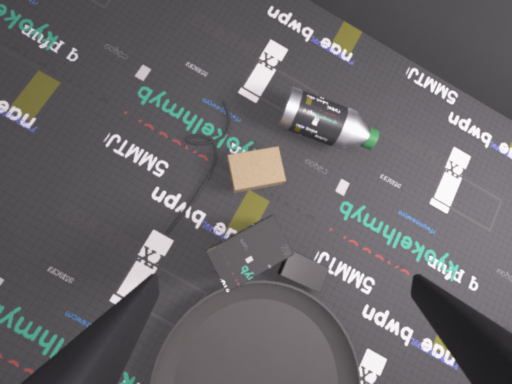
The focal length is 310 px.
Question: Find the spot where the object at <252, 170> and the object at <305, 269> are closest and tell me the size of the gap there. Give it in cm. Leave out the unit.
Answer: 9.5

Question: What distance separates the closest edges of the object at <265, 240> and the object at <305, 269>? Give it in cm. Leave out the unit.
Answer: 1.7

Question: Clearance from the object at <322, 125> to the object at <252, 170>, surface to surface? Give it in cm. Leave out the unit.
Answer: 3.0

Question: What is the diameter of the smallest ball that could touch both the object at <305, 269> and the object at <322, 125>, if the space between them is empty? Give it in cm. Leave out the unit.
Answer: 16.2

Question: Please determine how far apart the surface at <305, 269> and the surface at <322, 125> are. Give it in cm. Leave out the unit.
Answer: 19.9

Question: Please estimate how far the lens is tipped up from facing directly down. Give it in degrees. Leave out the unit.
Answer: 11

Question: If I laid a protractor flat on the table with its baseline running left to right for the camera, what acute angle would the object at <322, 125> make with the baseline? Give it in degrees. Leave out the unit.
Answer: 19

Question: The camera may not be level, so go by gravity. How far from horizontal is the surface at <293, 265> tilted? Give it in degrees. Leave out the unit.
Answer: 0

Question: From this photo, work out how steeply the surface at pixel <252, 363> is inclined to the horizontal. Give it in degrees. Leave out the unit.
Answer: 0

